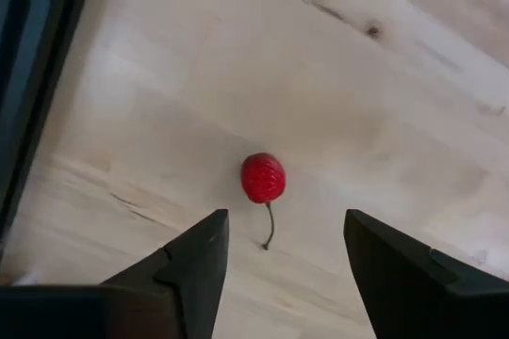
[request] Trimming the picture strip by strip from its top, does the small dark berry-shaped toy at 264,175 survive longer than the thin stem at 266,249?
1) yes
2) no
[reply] 2
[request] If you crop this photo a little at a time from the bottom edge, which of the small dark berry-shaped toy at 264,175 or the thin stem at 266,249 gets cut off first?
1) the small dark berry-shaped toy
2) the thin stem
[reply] 2
